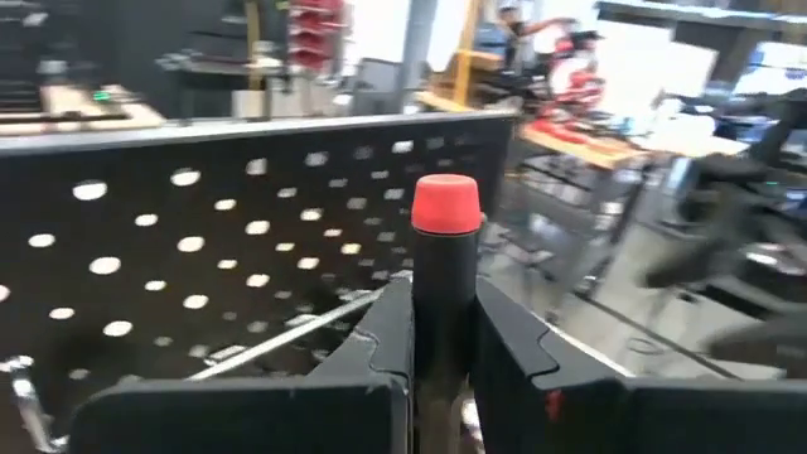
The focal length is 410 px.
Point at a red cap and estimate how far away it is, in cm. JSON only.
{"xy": [448, 204], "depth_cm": 8.2}
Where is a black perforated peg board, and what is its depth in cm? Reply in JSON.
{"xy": [191, 254], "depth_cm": 14.3}
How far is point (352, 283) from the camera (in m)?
0.218
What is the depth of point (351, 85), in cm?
341.4
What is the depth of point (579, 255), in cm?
209.6
